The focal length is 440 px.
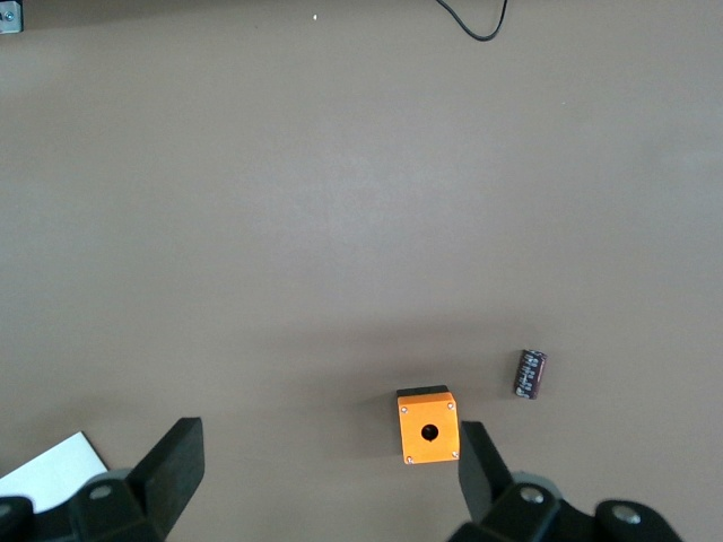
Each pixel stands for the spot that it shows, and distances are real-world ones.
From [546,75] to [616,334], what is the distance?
368 millimetres

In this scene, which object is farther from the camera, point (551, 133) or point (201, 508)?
point (201, 508)

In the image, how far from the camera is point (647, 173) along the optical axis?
0.59 m

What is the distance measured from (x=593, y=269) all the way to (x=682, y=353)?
17.4 centimetres

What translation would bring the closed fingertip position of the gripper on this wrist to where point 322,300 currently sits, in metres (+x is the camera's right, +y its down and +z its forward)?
(-0.047, -0.021, 0.444)

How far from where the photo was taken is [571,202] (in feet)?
1.95

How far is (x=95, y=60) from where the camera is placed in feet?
1.95

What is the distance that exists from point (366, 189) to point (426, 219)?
92 mm

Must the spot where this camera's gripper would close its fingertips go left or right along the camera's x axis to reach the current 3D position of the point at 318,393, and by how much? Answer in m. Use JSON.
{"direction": "left", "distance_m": 0.055}

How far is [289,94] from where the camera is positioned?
1.942 ft

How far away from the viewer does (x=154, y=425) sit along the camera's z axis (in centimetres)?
62.4

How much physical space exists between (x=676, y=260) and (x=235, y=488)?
0.70 m

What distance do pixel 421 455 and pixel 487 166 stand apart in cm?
39.1

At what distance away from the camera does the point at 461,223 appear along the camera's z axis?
0.60m

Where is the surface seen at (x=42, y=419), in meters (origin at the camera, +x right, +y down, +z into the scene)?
(-0.466, 0.212, 0.626)

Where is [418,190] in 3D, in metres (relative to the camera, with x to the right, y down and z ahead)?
(0.074, -0.113, 0.597)

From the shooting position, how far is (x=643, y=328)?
1.975 ft

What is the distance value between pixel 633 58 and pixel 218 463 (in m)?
0.80

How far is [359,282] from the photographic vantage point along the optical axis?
606mm

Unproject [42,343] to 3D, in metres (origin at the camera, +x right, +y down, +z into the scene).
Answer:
(-0.460, 0.102, 0.619)

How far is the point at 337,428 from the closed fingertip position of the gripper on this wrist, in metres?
0.48

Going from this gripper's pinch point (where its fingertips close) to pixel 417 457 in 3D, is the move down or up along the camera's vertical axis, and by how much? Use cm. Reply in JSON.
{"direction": "down", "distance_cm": 17.7}

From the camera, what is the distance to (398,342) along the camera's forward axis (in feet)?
2.00

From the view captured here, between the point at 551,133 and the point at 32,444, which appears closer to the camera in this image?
the point at 551,133
